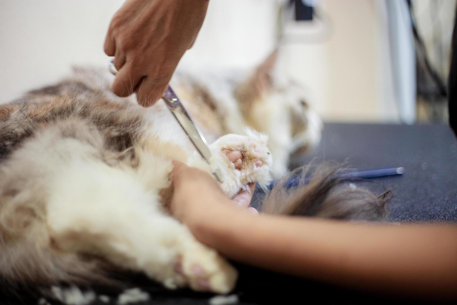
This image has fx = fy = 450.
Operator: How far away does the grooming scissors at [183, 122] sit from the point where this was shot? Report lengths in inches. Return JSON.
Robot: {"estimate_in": 17.3}
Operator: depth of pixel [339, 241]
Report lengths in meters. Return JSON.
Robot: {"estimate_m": 0.282}
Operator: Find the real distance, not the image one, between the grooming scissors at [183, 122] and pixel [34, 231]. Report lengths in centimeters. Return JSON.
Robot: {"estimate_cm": 16.8}
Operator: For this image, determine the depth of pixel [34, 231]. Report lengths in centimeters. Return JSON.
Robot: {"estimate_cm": 34.5}
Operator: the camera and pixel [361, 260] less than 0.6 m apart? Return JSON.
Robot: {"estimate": true}
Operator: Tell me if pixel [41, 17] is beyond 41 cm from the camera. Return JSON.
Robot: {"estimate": true}
